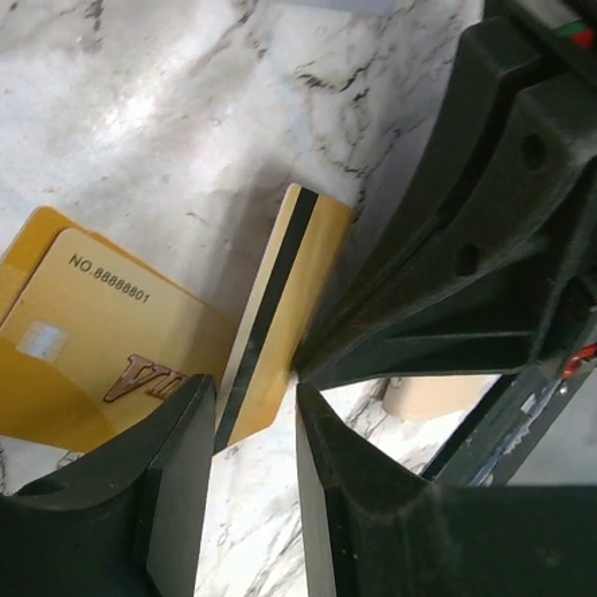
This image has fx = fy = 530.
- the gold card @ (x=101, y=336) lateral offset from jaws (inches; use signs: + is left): +1.5
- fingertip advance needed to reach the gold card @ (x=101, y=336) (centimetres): 0.5
